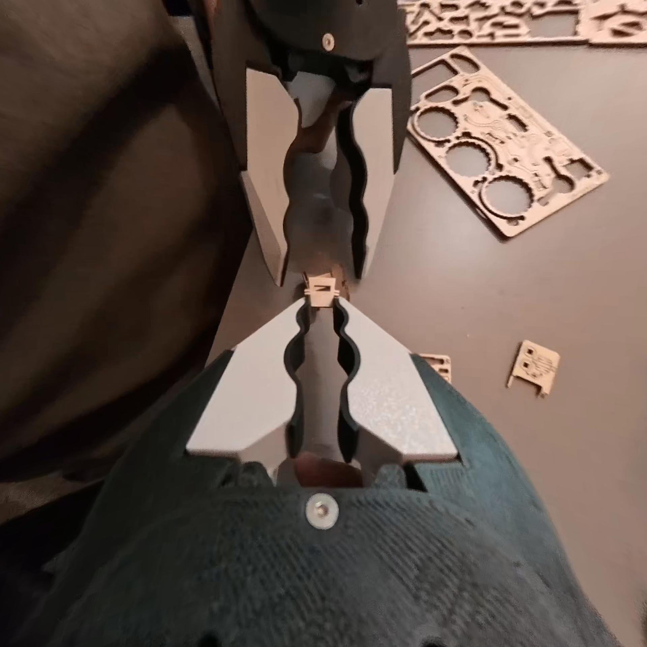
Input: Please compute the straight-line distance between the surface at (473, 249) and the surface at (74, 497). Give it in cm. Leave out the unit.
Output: 41
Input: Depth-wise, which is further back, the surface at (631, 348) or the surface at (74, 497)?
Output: surface at (74, 497)
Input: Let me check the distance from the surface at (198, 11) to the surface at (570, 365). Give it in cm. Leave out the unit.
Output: 31
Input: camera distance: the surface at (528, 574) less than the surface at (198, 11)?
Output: yes
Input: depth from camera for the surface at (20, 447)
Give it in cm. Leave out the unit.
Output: 16
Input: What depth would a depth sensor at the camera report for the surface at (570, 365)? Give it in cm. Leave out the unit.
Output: 17
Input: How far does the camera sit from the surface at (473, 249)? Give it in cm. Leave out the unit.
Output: 19
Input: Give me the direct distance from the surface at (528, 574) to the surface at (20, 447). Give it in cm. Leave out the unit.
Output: 24
